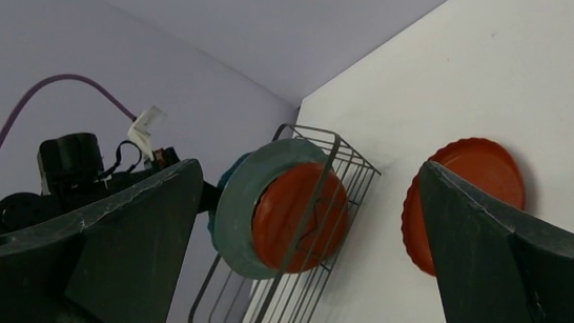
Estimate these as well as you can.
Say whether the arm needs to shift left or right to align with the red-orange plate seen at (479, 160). Right, that's it.
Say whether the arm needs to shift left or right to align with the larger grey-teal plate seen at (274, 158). Left, that's it.
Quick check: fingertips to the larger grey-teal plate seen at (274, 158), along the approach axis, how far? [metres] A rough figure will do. Around 0.25 m to go.
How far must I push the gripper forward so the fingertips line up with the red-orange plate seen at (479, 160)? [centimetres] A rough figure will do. 21 cm or so.
